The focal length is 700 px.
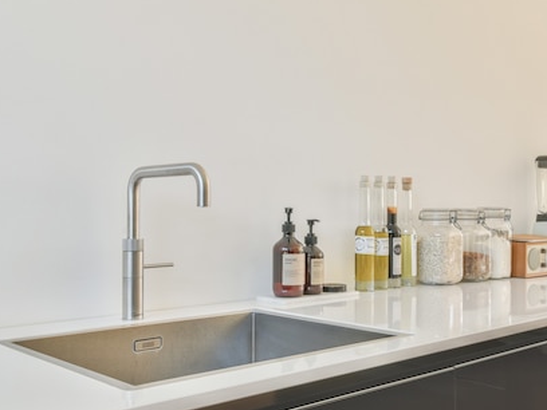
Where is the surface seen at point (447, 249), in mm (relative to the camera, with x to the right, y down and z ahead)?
(490, 126, 1949)

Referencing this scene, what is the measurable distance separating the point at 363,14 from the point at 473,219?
0.70 meters

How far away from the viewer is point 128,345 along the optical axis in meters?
1.34

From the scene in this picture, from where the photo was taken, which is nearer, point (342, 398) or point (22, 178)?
point (342, 398)

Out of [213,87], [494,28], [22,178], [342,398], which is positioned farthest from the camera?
[494,28]

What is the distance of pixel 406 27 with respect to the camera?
208cm

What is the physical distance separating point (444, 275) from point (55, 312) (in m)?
1.07

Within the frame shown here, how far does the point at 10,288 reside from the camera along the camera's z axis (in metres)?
1.32

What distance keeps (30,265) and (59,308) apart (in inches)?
4.1

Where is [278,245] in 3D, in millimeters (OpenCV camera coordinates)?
(11, 95, 1628)

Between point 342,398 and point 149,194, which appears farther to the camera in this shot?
point 149,194

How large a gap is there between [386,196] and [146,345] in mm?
854

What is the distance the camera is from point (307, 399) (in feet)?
3.08

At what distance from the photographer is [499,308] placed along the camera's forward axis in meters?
1.51

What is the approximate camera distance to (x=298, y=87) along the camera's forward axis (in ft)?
5.85

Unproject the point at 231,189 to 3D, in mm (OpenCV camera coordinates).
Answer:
(-97, -35, 1649)

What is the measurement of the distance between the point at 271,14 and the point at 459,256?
856mm

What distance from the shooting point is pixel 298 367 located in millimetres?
954

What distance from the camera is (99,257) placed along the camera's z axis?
1.44 meters

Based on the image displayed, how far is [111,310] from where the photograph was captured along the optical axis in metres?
1.46

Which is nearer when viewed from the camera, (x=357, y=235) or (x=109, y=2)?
(x=109, y=2)

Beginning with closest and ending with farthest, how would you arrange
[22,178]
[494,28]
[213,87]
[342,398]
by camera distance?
[342,398] → [22,178] → [213,87] → [494,28]

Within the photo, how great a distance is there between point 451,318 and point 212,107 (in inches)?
27.7
